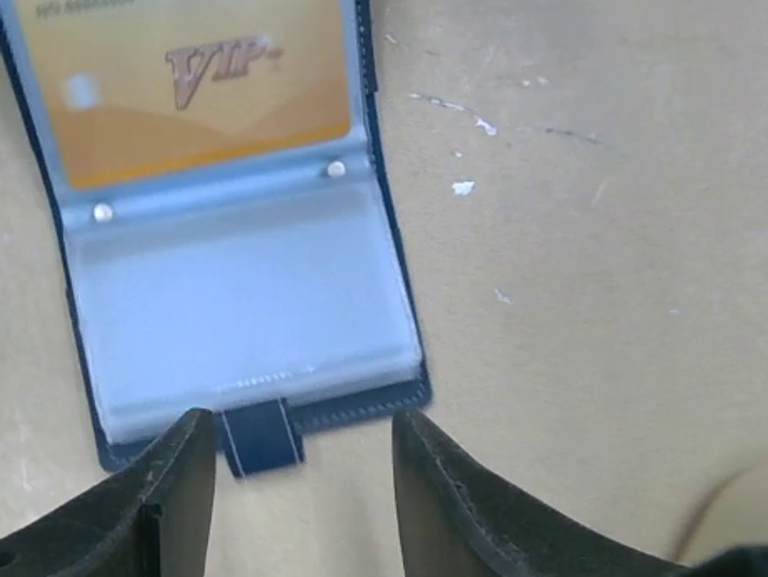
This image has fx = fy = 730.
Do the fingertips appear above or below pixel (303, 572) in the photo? Above
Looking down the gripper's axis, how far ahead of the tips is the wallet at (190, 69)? ~103 mm
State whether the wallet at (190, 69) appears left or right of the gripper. Left
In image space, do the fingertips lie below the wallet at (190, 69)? Yes
